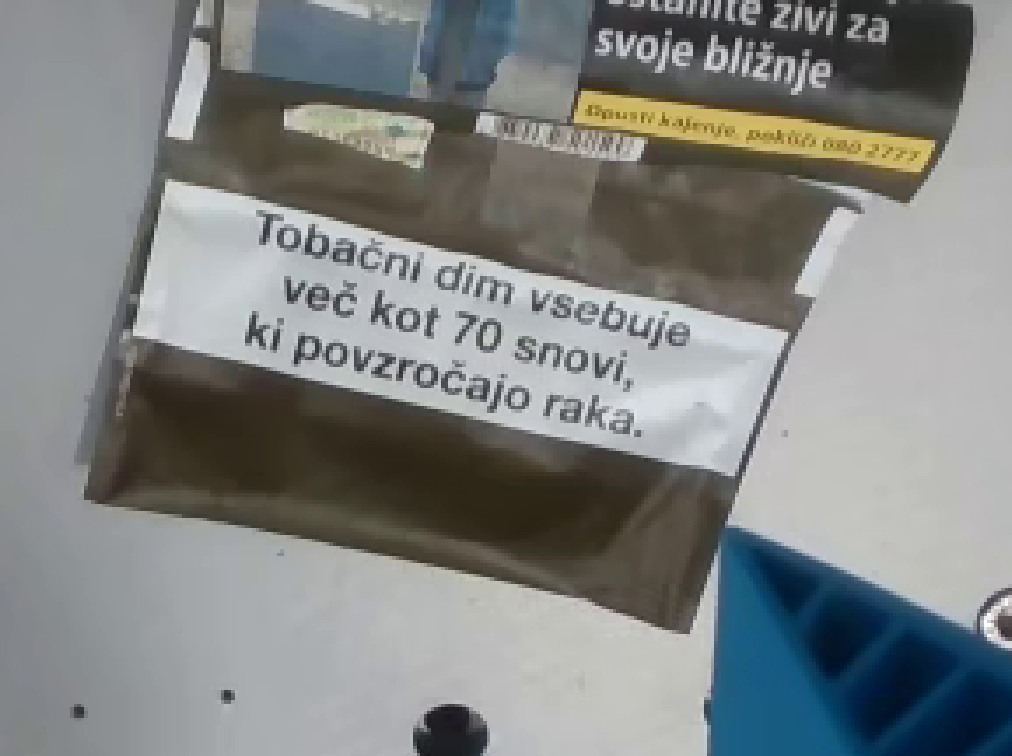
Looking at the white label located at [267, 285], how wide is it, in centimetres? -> 3.4 cm.
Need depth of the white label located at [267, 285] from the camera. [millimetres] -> 456 mm.
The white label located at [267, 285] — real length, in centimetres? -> 13.8 cm.
